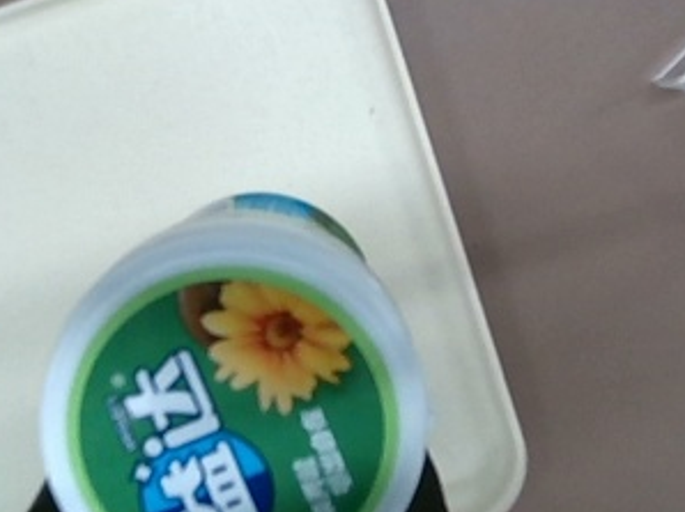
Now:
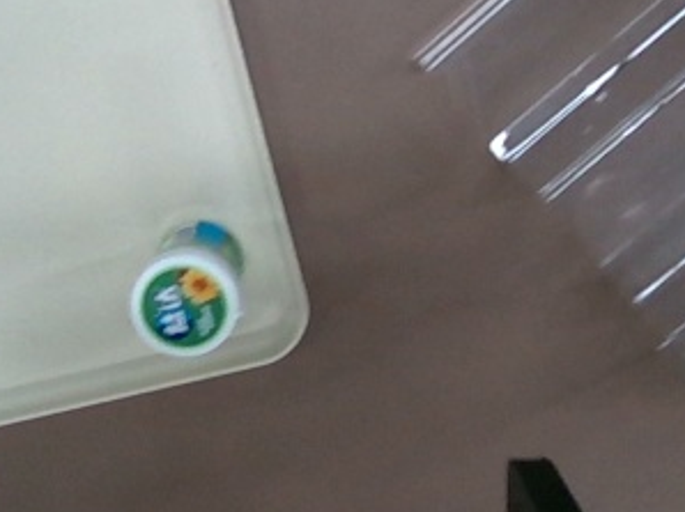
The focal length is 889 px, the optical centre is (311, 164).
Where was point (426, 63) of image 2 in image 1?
[676, 84]
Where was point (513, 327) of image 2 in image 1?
out of view
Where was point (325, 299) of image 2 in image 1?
[546, 435]
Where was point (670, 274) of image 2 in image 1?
out of view
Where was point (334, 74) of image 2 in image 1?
[543, 110]
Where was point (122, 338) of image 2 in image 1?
hidden
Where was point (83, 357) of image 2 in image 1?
out of view
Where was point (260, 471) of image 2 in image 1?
out of view
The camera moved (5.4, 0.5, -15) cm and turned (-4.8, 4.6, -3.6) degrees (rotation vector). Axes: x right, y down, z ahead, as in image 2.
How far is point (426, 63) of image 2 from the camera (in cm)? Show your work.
Match in image 1: (676, 84)
Lens distortion: small
Without the rotation = (676, 84) rotated by (4.8, -4.6, 3.6) degrees = (605, 32)
Parallax in x = 605 − 426 = 179 px
Pixels from centre = 605 − 311 = 294 px
Depth = (focal length × move right − pixels from centre × move ahead) ÷ parallax = (889 × 5.4 − 294 × (-15)) ÷ 179 = (4800.6 − (-4410)) ÷ 179 = 9210.6 ÷ 179 = 51.5 cm
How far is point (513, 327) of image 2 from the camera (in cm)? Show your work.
Match in image 1: out of view, so can't triangulate
Depth by eye ≈ 53.9 cm
